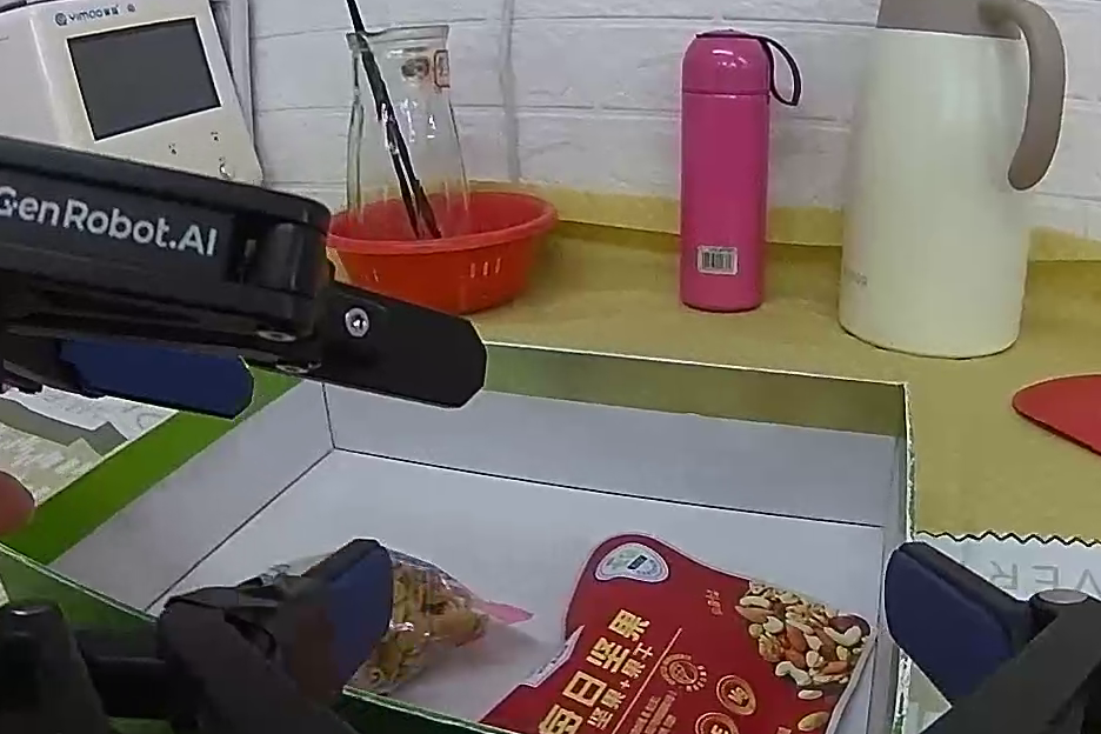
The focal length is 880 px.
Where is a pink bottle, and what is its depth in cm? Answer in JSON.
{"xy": [728, 80], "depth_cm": 58.6}
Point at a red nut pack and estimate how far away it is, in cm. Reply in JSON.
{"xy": [688, 665], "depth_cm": 25.8}
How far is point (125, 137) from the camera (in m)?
0.648
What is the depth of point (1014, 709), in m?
0.067
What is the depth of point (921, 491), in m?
0.395
